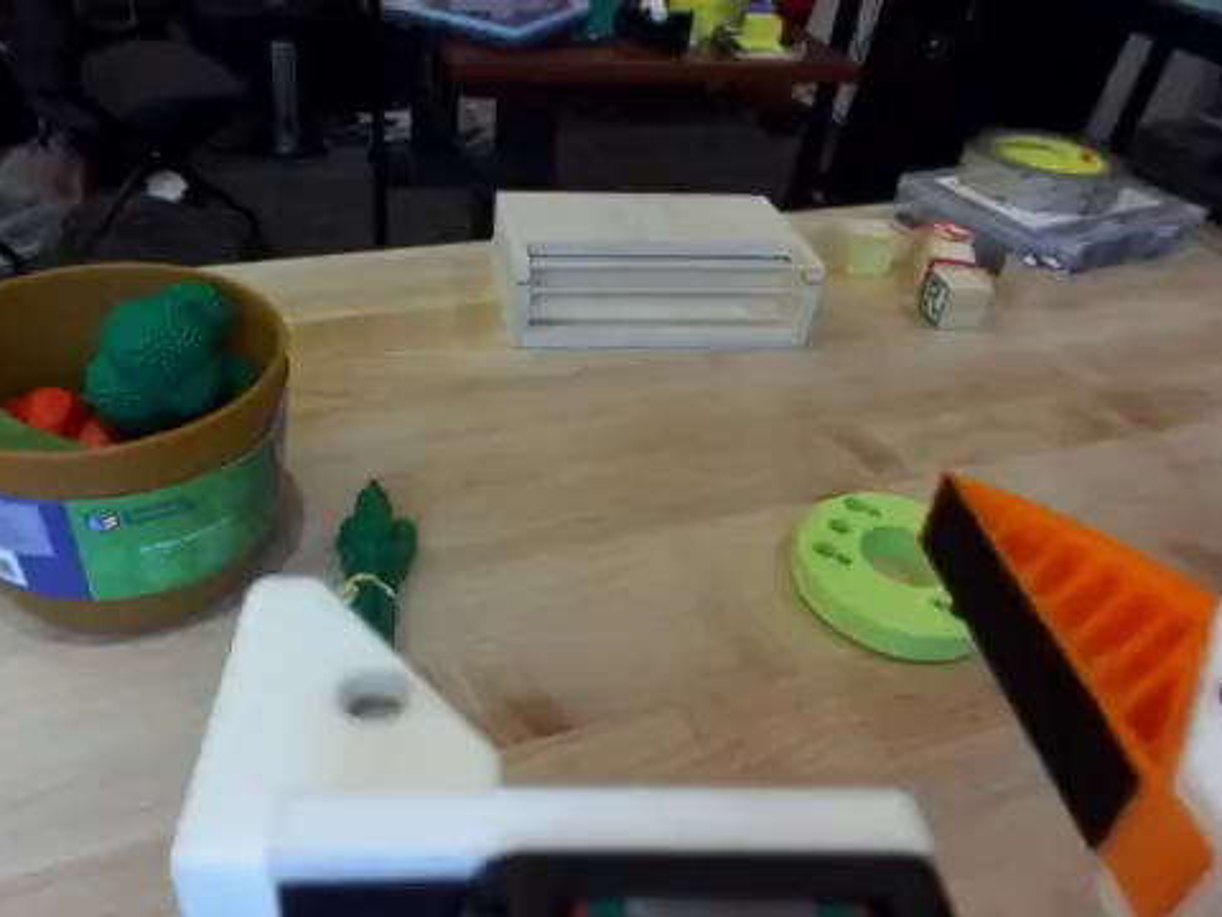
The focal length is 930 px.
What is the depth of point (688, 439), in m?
0.490
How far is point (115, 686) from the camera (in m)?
0.346
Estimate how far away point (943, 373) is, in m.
0.560
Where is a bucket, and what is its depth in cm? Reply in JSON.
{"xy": [118, 533], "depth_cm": 32.2}
